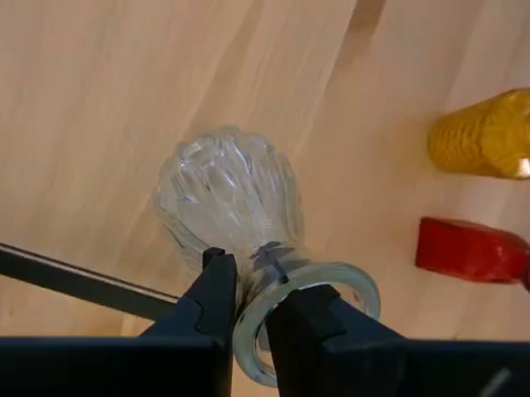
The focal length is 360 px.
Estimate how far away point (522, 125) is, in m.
0.260
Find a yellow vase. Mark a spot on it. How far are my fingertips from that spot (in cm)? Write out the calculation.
Where the fingertips would meet: at (246, 264), depth: about 11.0 cm
Yellow vase: at (495, 139), depth: about 27.4 cm
Ahead = object depth - fingertip depth = 27.4 - 11.0 = 16.4 cm
Right of the fingertips: about 20.9 cm
Down from the fingertips: about -6.8 cm
Total distance = sqrt(ahead^2 + right^2 + down^2) = sqrt(16.4^2 + 20.9^2 + (-6.8)^2) = 27.4 cm
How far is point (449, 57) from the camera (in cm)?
34.6
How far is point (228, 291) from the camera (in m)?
0.076
